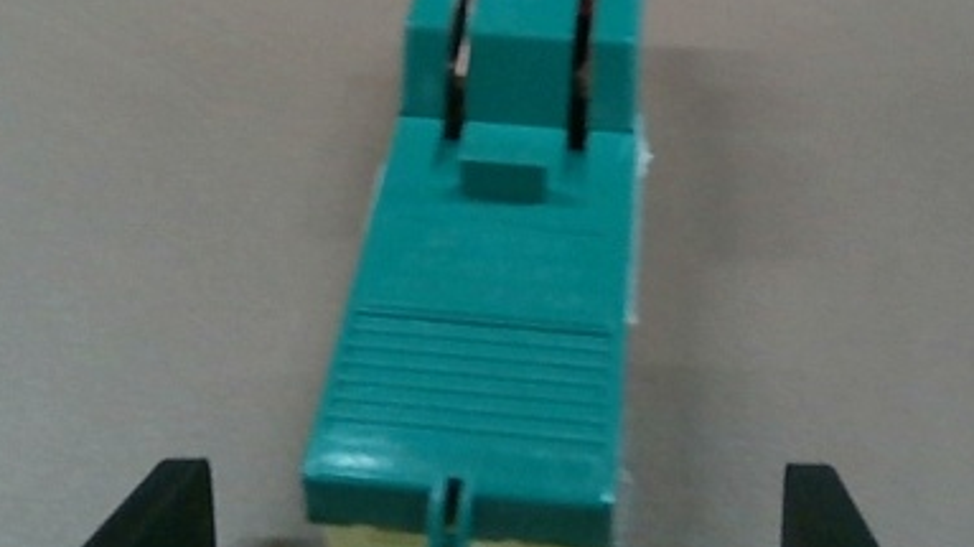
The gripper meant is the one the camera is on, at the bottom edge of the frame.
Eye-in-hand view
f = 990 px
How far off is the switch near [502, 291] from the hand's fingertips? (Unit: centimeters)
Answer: 4.3 cm.
